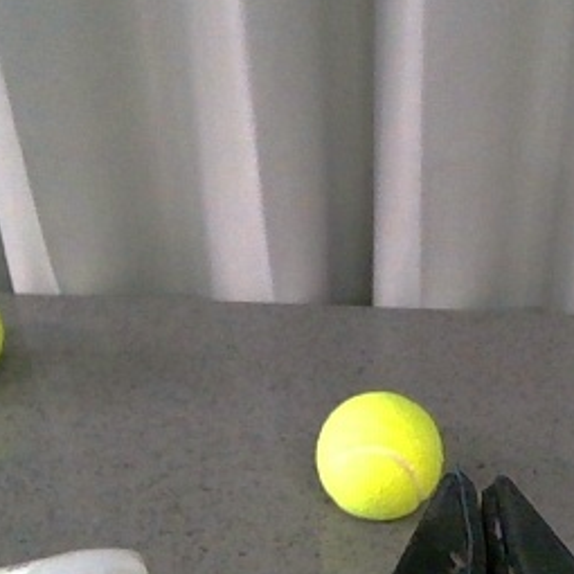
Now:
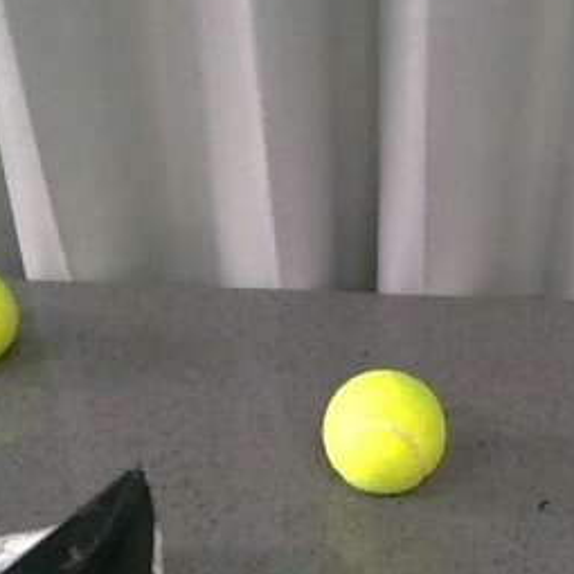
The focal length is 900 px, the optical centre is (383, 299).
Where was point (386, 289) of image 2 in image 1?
[381, 302]
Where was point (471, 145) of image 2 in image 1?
[468, 156]
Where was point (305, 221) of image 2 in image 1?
[298, 233]
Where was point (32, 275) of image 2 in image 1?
[20, 288]
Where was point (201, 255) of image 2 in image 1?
[192, 267]
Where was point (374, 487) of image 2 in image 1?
[369, 513]
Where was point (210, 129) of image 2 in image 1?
[201, 139]
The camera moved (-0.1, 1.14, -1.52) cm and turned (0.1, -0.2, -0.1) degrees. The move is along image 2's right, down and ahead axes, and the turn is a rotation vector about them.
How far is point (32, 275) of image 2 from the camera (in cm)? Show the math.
Same point in image 1: (20, 288)
Lens distortion: small
With the camera's turn undone = (20, 288) rotated by (-0.1, 0.2, 0.1) degrees = (24, 289)
Parallax in y = 289 - 275 = 14 px
Pixels from centre = 289 - 299 = -10 px
Depth = (focal length * move down - pixels from centre * move ahead) / parallax = (900 * 1.14 - (-10) * (-1.52)) / 14 = (1026 - 15.2) / 14 = 1010.8 / 14 = 72.2 cm
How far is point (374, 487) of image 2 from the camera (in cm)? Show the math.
Same point in image 1: (369, 513)
Lens distortion: small
With the camera's turn undone = (369, 513) rotated by (-0.1, 0.2, 0.1) degrees = (372, 515)
Parallax in y = 515 - 487 = 28 px
Pixels from centre = 515 - 299 = 216 px
Depth = (focal length * move down - pixels from centre * move ahead) / parallax = (900 * 1.14 - 216 * (-1.52)) / 28 = (1026 - (-328.32)) / 28 = 1354.32 / 28 = 48.4 cm
